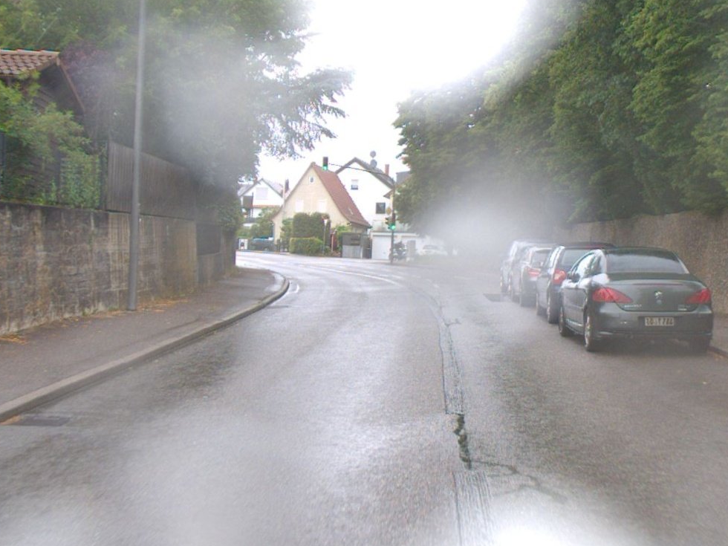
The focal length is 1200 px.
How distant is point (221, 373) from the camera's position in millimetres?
13955

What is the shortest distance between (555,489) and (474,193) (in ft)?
214

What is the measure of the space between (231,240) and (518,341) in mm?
25508

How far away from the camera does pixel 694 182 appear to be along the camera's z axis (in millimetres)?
25958

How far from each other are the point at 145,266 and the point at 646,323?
12073 millimetres

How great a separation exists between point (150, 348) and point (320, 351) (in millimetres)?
2279

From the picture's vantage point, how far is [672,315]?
52.2ft

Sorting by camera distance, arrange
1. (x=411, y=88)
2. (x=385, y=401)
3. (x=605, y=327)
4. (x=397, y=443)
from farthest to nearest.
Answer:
(x=411, y=88)
(x=605, y=327)
(x=385, y=401)
(x=397, y=443)

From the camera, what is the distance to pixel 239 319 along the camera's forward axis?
880 inches

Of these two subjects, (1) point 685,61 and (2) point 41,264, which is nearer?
(2) point 41,264

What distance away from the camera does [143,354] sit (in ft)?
50.4

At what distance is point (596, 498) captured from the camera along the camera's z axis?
721 cm

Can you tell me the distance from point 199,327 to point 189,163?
11980mm

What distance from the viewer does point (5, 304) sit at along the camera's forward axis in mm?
16399

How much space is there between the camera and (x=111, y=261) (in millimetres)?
21953

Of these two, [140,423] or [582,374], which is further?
[582,374]

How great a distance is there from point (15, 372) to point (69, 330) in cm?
482

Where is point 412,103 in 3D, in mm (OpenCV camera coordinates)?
(2674, -8814, 65304)

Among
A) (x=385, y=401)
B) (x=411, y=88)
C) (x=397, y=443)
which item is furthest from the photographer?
(x=411, y=88)

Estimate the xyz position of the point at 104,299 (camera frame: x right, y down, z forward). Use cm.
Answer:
(-448, 44, 2125)

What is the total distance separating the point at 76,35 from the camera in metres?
26.4

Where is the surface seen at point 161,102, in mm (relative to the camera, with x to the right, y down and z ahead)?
(-4442, -3595, 26795)

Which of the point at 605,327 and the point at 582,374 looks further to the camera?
the point at 605,327
